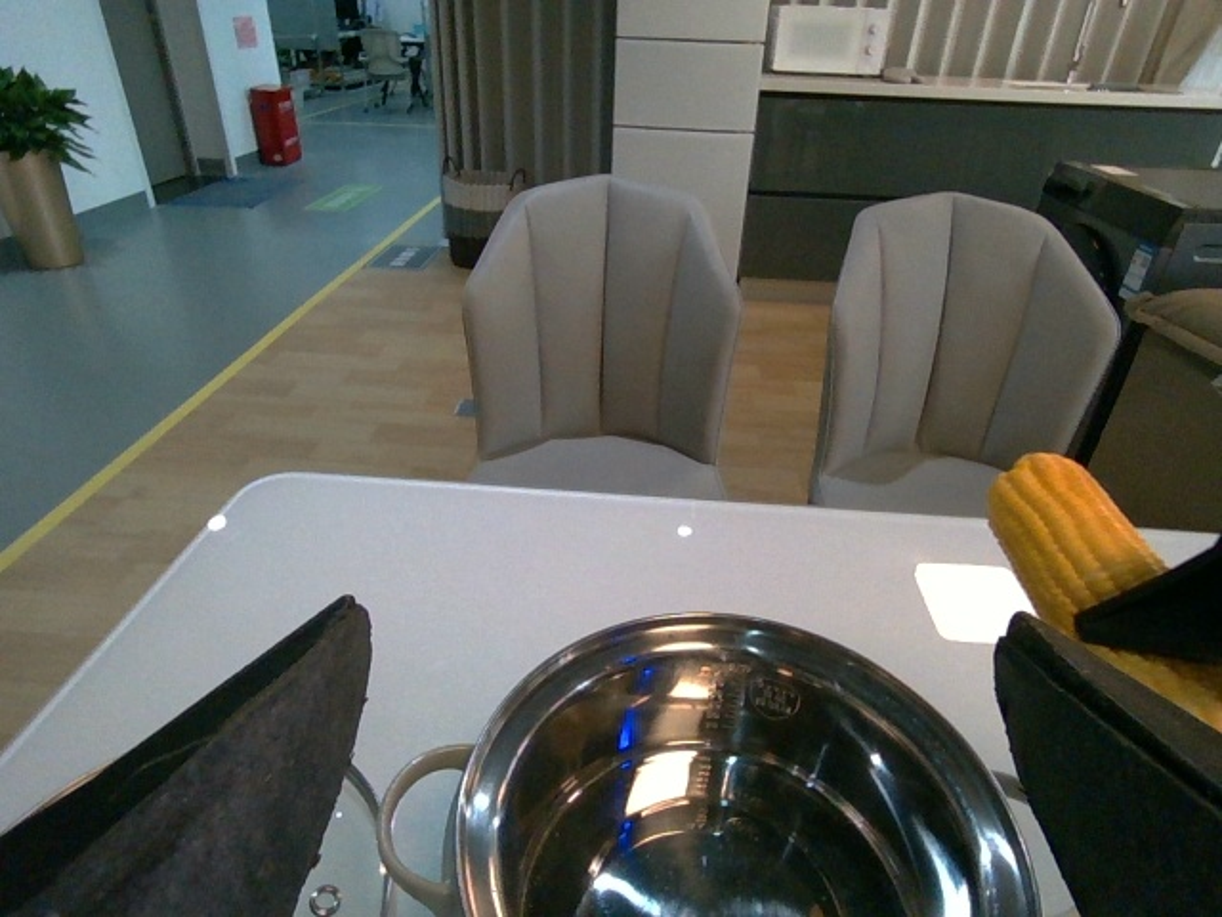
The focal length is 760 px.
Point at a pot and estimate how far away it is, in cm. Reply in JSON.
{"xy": [764, 629], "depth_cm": 41.8}
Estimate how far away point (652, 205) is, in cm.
126.4
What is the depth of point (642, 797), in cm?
42.5
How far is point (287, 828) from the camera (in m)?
0.080
